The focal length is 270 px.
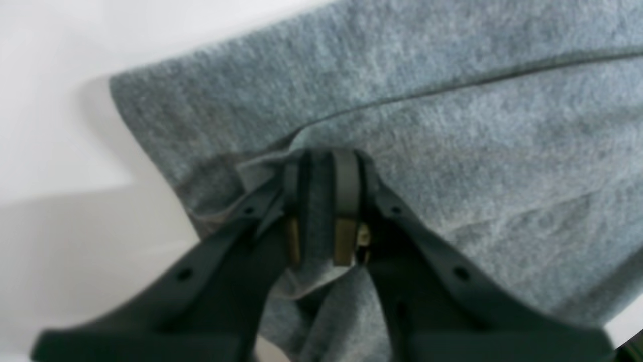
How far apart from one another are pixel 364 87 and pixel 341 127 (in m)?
0.02

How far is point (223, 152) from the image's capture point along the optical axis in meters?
0.10

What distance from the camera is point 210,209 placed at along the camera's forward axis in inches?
4.28

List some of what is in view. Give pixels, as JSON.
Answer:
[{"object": "T-shirt", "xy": [452, 126]}]

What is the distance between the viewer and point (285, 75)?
95 millimetres

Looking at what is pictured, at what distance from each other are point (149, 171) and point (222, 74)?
5.0 cm

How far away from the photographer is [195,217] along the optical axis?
0.370ft

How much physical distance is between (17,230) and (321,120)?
0.12 meters

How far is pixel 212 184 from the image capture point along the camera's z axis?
10.5 cm

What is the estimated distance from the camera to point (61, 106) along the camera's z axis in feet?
0.31

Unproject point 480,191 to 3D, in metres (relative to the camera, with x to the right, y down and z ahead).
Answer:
(0.065, 0.003, 0.115)

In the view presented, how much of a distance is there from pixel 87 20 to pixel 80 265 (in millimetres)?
94

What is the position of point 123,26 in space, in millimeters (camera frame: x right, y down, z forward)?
(-69, -53, 91)

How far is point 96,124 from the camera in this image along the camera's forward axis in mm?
99

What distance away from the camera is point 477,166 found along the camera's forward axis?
11.3 centimetres
